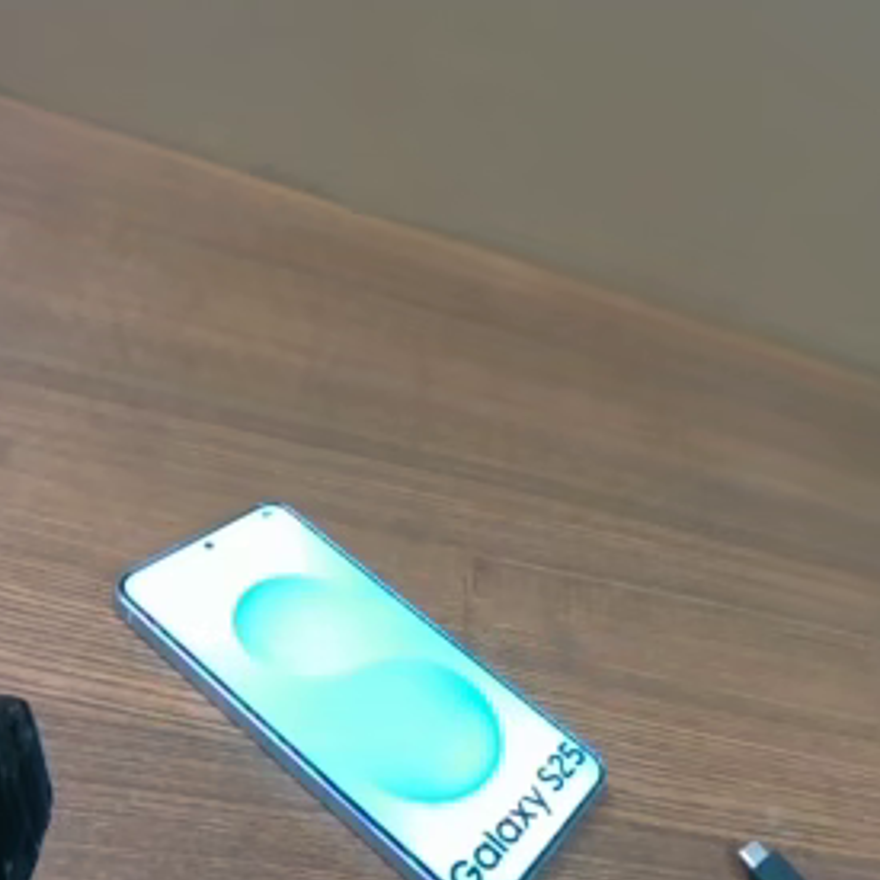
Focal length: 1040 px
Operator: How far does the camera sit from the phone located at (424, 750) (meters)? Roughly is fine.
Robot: 0.30 m, roughly.
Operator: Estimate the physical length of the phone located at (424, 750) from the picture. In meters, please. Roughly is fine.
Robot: Roughly 0.15 m.
